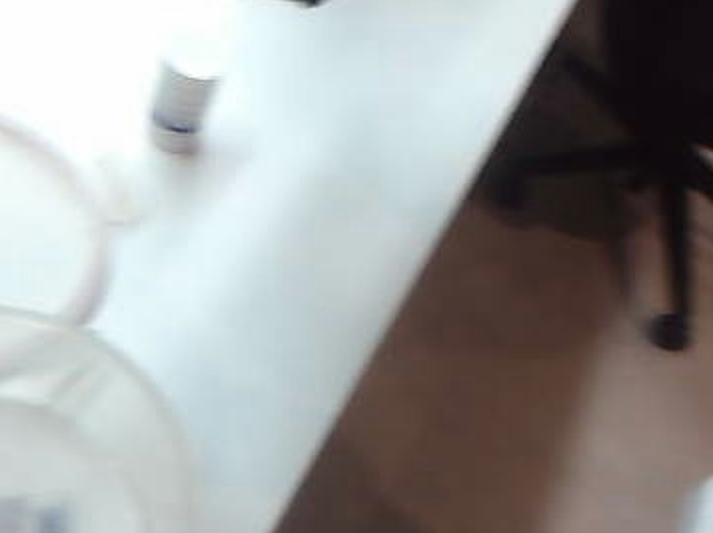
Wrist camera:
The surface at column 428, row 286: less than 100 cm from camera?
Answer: no
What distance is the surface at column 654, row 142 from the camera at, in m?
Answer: 1.713 m
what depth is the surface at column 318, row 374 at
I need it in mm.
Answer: 488 mm
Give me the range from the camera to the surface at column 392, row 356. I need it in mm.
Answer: 1452 mm
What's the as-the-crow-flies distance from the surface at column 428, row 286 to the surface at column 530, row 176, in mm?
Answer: 346 mm
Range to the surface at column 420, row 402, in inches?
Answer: 56.3 in
